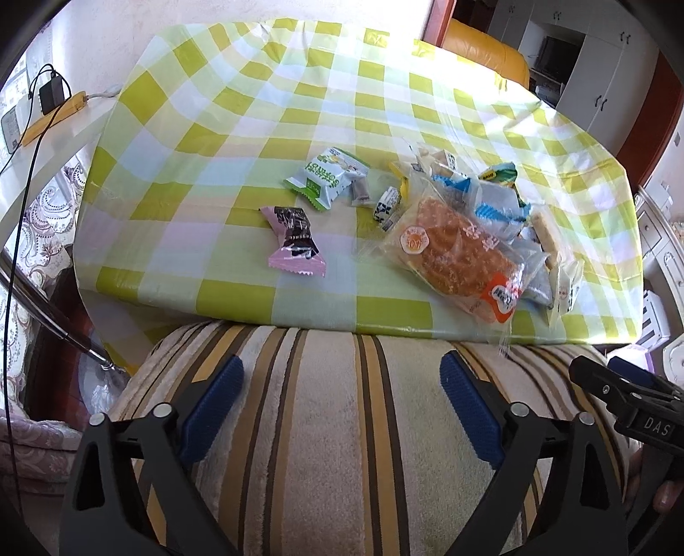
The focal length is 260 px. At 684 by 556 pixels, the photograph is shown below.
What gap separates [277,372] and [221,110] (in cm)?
36.8

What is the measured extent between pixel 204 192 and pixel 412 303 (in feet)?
0.72

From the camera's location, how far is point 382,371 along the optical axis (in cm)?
12.9

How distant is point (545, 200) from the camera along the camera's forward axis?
1.158 feet

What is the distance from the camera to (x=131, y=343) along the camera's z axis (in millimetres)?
224

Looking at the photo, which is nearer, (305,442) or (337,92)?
(305,442)

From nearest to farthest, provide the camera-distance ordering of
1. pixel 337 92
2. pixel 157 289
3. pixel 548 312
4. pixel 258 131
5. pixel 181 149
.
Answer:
pixel 157 289, pixel 548 312, pixel 181 149, pixel 258 131, pixel 337 92

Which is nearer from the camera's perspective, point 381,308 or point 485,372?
point 485,372

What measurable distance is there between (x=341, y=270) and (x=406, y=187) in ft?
0.35

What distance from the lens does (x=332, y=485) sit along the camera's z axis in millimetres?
75

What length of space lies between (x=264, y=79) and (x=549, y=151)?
2.045 ft

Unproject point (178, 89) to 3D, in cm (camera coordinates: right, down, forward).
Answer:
(-21.8, -25.7, 22.4)

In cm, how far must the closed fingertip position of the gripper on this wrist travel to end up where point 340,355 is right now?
0.9

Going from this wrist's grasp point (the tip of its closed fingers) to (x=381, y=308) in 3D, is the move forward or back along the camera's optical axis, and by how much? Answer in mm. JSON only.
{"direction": "forward", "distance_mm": 55}

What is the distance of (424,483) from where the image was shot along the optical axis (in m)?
0.08

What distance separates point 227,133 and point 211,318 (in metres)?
0.26

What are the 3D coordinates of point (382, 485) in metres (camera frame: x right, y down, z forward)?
(0.014, 0.074, 0.076)

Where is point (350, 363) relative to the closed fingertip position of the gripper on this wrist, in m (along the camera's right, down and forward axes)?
(0.004, 0.006, 0.002)

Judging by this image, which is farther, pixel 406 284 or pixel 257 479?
pixel 406 284

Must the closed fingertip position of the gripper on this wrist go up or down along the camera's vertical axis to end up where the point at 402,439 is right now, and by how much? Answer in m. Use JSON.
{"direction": "down", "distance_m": 0.029}

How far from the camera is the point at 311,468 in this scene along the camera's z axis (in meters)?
0.08

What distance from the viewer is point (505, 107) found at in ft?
1.50

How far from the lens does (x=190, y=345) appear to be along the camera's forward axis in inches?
5.86

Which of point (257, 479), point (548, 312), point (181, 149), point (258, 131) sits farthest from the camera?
point (258, 131)

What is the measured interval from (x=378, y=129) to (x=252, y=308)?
0.34 meters

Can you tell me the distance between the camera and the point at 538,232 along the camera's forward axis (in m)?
0.21

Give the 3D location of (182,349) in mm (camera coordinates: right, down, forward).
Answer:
(-104, 42, 145)
